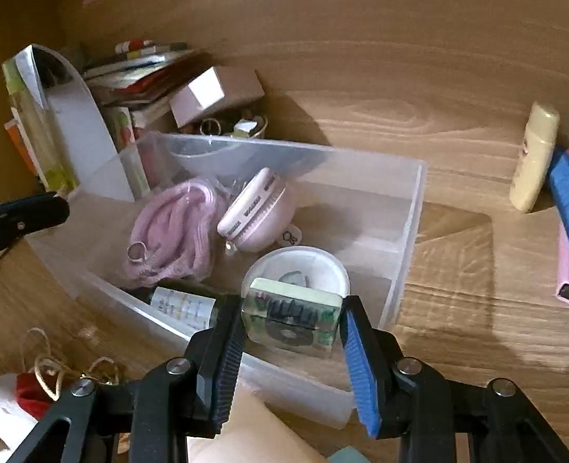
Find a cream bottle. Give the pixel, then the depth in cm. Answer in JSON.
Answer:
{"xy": [532, 158], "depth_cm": 21.0}

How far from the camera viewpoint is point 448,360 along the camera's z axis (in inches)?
6.56

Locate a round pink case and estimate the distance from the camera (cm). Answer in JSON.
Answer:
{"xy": [256, 210], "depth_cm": 21.1}

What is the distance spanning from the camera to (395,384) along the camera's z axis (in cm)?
7.3

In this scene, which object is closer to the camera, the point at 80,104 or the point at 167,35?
the point at 80,104

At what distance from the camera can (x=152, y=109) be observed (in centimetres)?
29.3

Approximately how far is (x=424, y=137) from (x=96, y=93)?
0.338m

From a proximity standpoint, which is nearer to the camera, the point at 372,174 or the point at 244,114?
the point at 372,174

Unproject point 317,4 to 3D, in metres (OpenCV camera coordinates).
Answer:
(0.030, -0.212, 0.248)

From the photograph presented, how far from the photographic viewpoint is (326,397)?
0.102 m

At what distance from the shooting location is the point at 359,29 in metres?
0.251

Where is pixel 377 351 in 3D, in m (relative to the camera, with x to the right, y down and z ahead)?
(0.026, 0.034, 0.083)

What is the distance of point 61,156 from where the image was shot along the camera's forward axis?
348mm

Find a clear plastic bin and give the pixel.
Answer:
(400, 213)

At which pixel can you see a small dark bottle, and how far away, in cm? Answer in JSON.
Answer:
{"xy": [186, 305], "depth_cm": 17.3}

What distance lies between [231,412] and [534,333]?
7.69 inches

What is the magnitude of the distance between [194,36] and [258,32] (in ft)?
0.273

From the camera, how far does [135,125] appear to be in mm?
295

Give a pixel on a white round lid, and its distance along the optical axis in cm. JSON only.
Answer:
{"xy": [295, 268], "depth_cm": 19.7}

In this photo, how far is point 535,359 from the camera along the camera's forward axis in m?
0.149

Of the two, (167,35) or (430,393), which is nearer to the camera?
(430,393)

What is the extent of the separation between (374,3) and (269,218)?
8.39 inches
